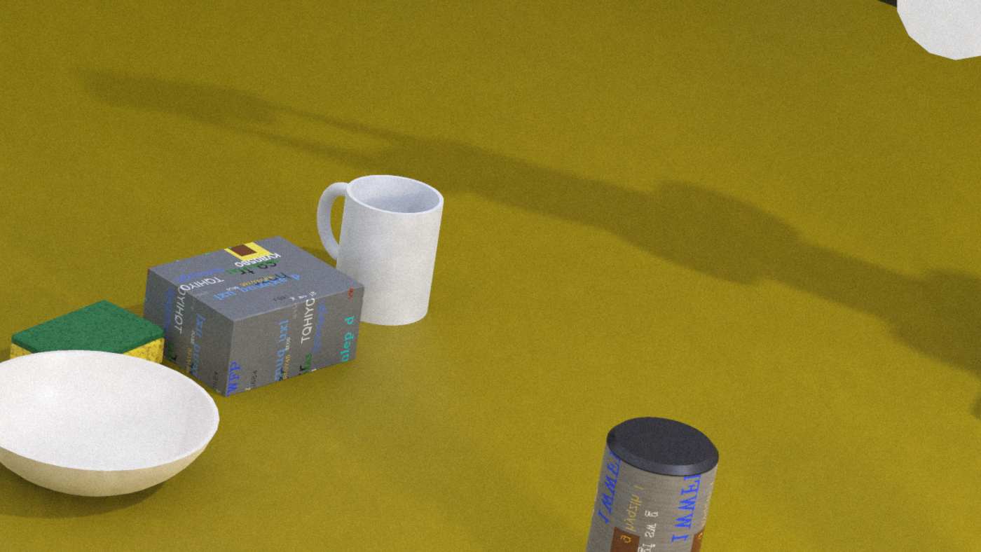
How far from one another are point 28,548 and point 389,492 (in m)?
0.24

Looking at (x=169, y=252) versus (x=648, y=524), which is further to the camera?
(x=169, y=252)

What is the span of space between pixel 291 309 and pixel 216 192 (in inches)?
12.70

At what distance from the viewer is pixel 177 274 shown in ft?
5.79

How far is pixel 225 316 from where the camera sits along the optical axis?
5.644 feet

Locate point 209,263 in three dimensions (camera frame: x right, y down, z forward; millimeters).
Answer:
(-194, -9, 1790)

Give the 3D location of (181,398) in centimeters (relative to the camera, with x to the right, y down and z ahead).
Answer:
(-19.8, 7.9, 166.3)

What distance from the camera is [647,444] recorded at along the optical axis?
1.50m

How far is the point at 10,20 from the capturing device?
2.33 meters

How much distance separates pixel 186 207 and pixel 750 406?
47.6 cm

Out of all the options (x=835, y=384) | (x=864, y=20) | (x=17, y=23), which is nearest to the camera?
(x=835, y=384)

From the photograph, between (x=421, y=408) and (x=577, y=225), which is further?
(x=577, y=225)

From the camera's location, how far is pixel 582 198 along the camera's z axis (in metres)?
2.15

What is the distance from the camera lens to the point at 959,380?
76.12 inches

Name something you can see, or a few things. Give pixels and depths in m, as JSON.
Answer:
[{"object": "box", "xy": [254, 314], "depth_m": 1.728}]

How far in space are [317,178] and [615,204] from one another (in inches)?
9.75

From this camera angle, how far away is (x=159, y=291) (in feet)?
5.79

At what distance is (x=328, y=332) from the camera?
178.7cm
